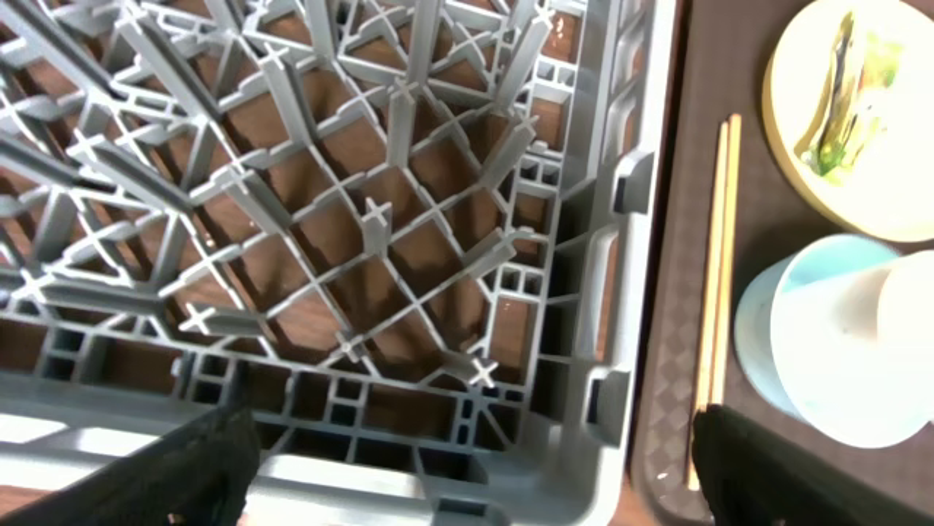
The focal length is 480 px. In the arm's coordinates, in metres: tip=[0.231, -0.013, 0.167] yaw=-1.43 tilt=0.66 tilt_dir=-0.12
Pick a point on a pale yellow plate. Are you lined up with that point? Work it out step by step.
Pale yellow plate: at (880, 205)
Spot straight below the gripper: (406, 380)
Gap right in the image ~ 0.334 m
Gap up in the image ~ 0.119 m
Image right, in the arm's axes = (cos(yaw), sin(yaw)) = (cos(-1.43), sin(-1.43)) = (0.140, -0.990)
Image up, in the arm's axes = (-sin(yaw), cos(yaw)) = (0.990, 0.140)
Move = gap right * image right + gap up * image up = 0.334 * (0.140, -0.990) + 0.119 * (0.990, 0.140) = (0.165, -0.314) m
Goal = tip + move = (0.231, -0.013) + (0.165, -0.314) = (0.396, -0.327) m
Distance to move = sqrt(0.165**2 + (-0.314)**2) = 0.355 m
Lined up (within 0.02 m)? 0.355 >= 0.02, so no
